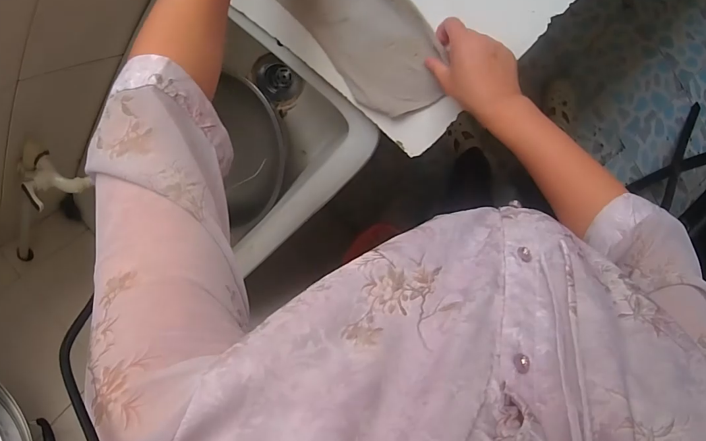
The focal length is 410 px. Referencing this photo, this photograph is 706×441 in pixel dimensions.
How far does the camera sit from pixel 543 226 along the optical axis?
0.880 feet

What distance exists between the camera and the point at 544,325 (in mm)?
215

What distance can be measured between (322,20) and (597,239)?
37.1 cm

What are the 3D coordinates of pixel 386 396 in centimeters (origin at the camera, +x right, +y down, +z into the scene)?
(1.9, 8.8, 19.3)

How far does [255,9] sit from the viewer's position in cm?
45.1

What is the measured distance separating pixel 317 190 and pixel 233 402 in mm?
446

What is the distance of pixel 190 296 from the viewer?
0.200m

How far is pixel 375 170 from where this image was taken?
4.401ft

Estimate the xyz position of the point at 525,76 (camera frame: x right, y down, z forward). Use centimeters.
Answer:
(47.5, -38.2, 98.2)

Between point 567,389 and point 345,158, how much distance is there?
0.428m

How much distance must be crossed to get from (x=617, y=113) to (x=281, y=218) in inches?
40.84

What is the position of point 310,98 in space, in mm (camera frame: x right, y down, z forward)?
(-72, -216, 700)

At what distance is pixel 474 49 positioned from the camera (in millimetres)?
360

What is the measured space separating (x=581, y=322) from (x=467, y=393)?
77mm

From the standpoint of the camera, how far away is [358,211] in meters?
1.442

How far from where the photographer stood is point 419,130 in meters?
0.477

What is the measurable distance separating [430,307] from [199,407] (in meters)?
0.144

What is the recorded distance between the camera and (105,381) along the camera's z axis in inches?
5.95
